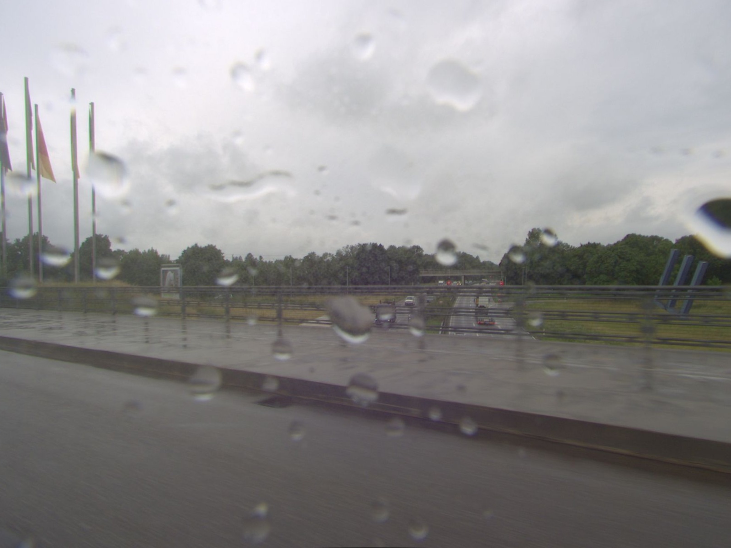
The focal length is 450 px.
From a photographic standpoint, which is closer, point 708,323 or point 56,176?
point 708,323

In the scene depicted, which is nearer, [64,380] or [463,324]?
[64,380]

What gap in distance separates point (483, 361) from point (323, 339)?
3744 mm

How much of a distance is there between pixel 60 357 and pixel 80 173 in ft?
164

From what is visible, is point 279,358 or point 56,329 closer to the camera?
point 279,358

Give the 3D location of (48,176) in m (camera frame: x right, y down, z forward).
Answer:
(-35.36, -10.39, 50.66)

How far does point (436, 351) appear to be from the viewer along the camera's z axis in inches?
307

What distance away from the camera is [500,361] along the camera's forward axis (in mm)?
6932

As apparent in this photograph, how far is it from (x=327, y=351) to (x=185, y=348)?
2916 millimetres

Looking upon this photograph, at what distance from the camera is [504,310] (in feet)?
29.7

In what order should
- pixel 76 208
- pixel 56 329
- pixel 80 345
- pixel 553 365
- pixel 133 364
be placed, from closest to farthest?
pixel 553 365 → pixel 133 364 → pixel 80 345 → pixel 56 329 → pixel 76 208

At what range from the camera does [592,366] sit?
250 inches

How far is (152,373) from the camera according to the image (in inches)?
301

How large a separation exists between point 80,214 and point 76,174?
7.22m

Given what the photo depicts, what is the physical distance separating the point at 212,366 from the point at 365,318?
14.9 feet

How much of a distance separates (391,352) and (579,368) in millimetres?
3048

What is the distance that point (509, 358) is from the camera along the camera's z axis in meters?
7.17

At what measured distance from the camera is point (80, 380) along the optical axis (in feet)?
22.9

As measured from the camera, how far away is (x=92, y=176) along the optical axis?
48.9 meters

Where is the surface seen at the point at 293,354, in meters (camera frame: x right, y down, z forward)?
(-1.28, 1.37, 7.96)

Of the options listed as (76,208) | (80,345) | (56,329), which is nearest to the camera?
(80,345)

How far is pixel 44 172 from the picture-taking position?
49.9m

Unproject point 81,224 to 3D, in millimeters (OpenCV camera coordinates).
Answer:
(-31983, -5286, 50981)
